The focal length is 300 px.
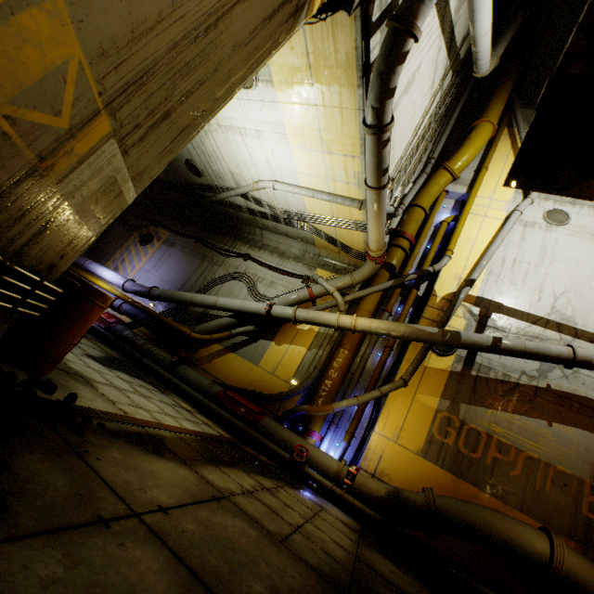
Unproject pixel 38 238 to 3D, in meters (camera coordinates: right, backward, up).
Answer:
(-1.78, -2.04, 0.40)

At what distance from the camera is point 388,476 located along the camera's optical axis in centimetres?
807

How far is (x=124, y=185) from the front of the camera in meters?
2.56

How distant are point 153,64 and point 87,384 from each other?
14.0 feet

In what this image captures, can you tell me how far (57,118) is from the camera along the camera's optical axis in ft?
5.31

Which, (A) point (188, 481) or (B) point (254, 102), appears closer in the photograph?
(A) point (188, 481)

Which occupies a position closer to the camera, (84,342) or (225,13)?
(225,13)

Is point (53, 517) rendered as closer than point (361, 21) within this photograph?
Yes

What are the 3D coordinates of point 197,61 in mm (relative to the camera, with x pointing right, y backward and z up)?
(-808, -2406, 1906)

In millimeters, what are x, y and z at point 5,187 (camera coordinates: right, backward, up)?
(-1564, -1592, 589)

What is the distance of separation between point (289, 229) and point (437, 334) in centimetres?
677

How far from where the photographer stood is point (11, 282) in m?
1.94

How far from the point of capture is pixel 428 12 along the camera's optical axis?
4.87m

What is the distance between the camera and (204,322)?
11.9 metres

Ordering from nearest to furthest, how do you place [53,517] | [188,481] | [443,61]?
[53,517]
[188,481]
[443,61]

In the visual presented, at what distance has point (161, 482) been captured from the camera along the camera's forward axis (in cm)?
276

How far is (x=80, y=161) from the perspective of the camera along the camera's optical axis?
1.95 metres

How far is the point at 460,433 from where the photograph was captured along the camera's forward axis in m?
8.19

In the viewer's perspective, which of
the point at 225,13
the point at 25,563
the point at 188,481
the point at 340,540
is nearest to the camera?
the point at 25,563

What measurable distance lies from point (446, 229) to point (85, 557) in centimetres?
1338

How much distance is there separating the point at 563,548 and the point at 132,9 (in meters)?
9.89

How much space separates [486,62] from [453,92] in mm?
3135

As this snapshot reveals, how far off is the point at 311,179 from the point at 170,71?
23.5 ft
